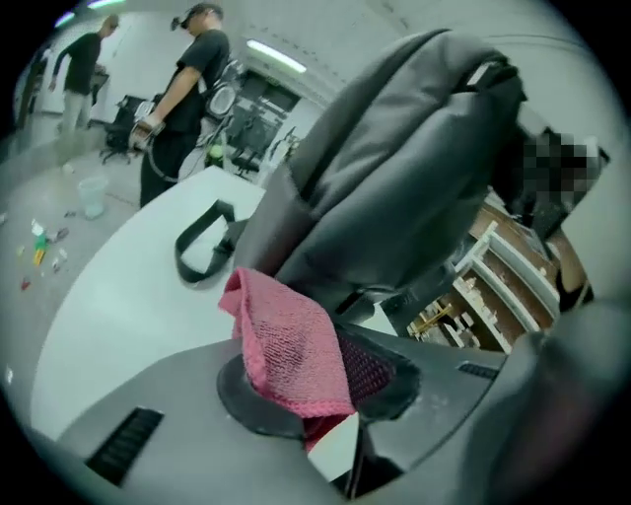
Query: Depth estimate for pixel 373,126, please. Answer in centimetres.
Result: 7.4
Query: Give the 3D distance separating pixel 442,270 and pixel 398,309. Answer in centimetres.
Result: 36.1
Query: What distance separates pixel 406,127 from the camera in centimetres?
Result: 6.3
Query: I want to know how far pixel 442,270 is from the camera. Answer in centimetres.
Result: 59.3
